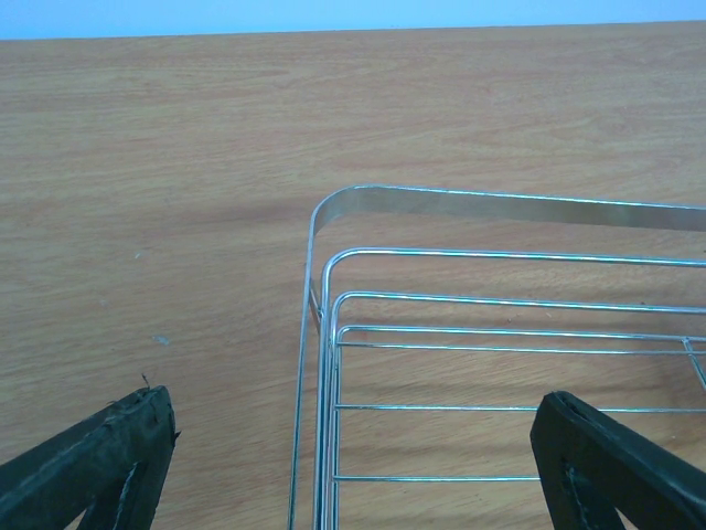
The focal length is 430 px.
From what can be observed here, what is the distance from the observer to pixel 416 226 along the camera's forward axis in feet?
0.984

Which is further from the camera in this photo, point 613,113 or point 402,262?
point 613,113

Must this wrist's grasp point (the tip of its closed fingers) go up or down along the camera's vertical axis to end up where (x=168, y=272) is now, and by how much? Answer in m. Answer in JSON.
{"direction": "up", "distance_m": 0.028}

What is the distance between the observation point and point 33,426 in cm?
20.3

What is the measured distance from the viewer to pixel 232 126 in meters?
0.337

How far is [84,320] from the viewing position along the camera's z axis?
23.5 cm

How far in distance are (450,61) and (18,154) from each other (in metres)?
0.375

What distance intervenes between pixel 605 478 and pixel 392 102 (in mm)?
354

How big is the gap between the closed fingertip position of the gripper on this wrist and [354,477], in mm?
130

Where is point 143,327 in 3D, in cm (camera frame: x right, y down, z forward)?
(-11.3, 3.6, 23.7)

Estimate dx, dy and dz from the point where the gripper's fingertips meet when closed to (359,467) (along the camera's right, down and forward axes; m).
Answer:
(0.004, 0.066, 0.113)

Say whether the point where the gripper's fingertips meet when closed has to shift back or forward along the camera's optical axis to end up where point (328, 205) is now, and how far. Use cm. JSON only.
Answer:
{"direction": "forward", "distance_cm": 5.7}

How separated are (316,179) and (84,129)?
177mm

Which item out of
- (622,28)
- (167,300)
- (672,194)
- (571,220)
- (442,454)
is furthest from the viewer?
(622,28)

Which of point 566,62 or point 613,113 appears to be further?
point 566,62

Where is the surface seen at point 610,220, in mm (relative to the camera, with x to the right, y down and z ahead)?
(105, -17, 172)

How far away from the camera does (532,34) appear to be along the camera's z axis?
0.475 meters

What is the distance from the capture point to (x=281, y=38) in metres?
0.417

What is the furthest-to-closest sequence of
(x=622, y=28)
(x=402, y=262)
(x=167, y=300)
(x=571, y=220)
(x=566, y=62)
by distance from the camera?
(x=622, y=28)
(x=566, y=62)
(x=402, y=262)
(x=167, y=300)
(x=571, y=220)

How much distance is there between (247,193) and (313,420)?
0.160 meters

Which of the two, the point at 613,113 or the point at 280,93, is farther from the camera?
the point at 613,113

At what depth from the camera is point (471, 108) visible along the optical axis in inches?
15.13

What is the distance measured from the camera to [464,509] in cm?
20.3

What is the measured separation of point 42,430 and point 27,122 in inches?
9.21

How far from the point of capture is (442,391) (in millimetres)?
235

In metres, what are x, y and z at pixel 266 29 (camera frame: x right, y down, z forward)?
(-0.081, -0.226, 0.418)

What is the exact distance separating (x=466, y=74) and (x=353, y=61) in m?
0.109
